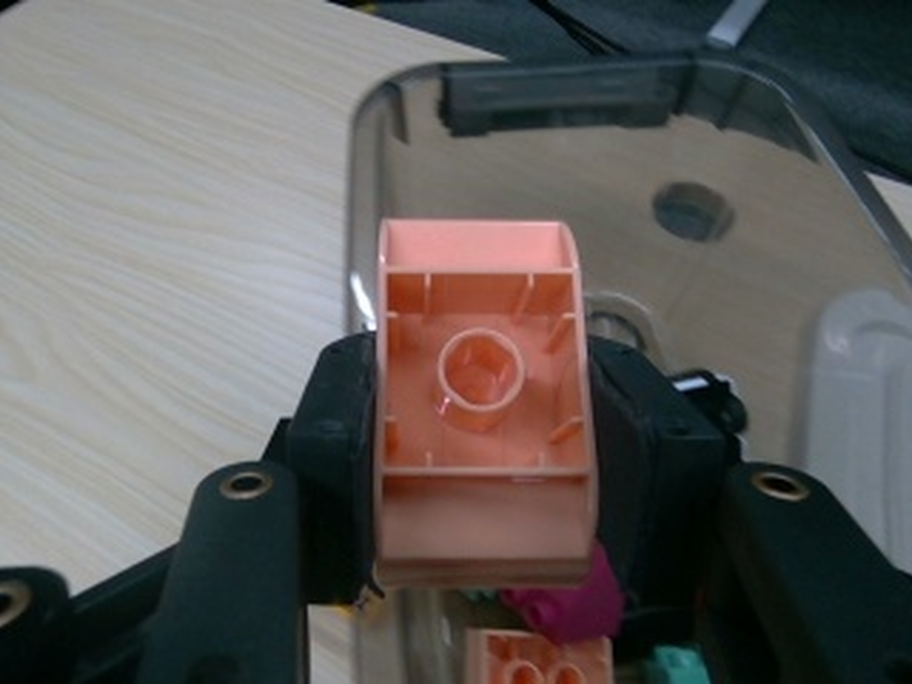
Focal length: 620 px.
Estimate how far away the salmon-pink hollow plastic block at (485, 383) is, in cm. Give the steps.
Actual size ≈ 5.9 cm
Edges: (485, 223), (485, 585)
Size in the image = 585 - 223 = 362 px
Distance from the camera = focal length * actual size / size in the image = 620 * 5.9 / 362 = 10.1 cm
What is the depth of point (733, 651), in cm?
6.6
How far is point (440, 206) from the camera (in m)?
0.28
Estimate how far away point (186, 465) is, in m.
0.28
